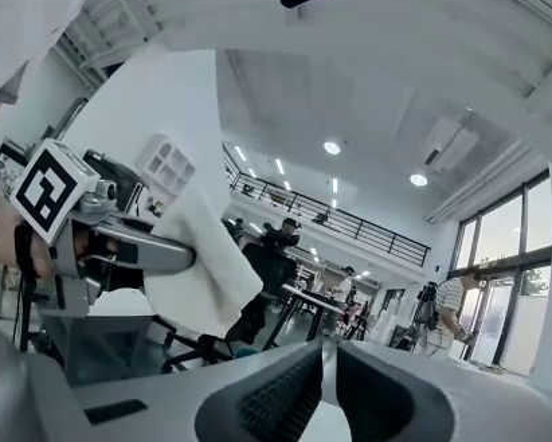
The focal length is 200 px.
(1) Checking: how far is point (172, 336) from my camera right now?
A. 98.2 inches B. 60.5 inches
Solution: B.
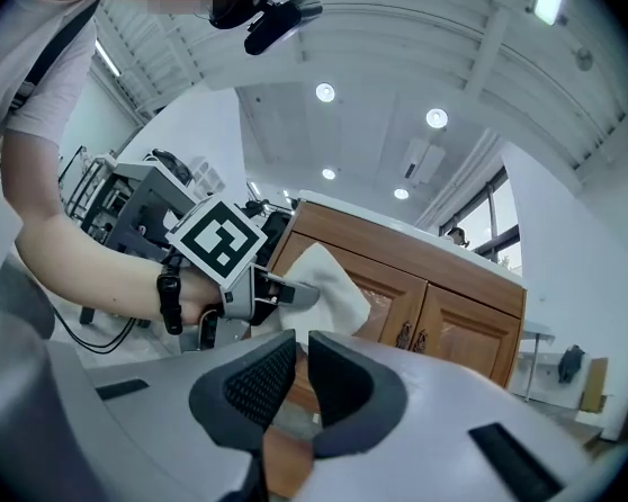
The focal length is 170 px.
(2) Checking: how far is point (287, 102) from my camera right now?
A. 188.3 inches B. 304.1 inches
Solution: A.
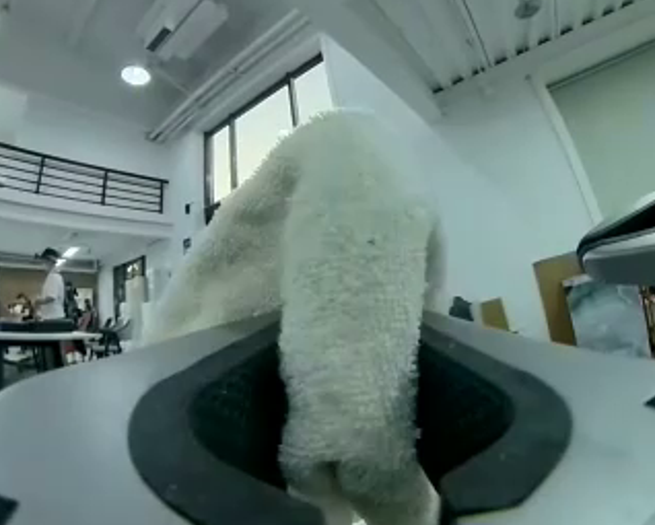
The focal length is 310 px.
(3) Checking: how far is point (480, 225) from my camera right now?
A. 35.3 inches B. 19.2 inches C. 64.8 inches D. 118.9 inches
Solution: D.
